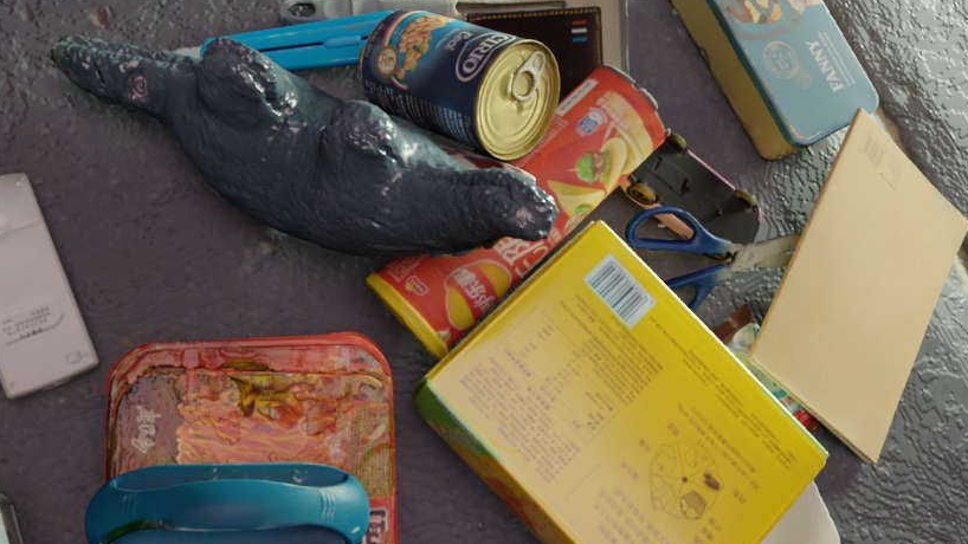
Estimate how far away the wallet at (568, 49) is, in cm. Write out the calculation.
Edge pixels: (467, 19), (600, 19)
True size parallel to the image plane: about 9.4 cm
Apparent size = 600 - 467 = 133 px
Focal length: about 1090 px
Distance = focal length * true size / apparent size = 1090 * 9.4 / 133 = 77.0 cm
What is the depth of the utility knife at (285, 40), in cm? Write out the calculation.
Edge pixels: (176, 52), (380, 21)
True size parallel to the image plane: about 13.9 cm
Apparent size = sqrt((380 - 176)^2 + (52 - 21)^2) = 206 px
Distance = focal length * true size / apparent size = 1090 * 13.9 / 206 = 73.5 cm
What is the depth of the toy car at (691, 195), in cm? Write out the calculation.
Edge pixels: (645, 160), (748, 244)
True size parallel to the image plane: about 9.6 cm
Apparent size = sqrt((748 - 645)^2 + (244 - 160)^2) = 133 px
Distance = focal length * true size / apparent size = 1090 * 9.6 / 133 = 78.7 cm
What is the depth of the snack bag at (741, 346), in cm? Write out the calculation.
Edge pixels: (738, 308), (812, 432)
True size parallel to the image plane: about 10.2 cm
Apparent size = sqrt((812 - 738)^2 + (432 - 308)^2) = 144 px
Distance = focal length * true size / apparent size = 1090 * 10.2 / 144 = 77.2 cm
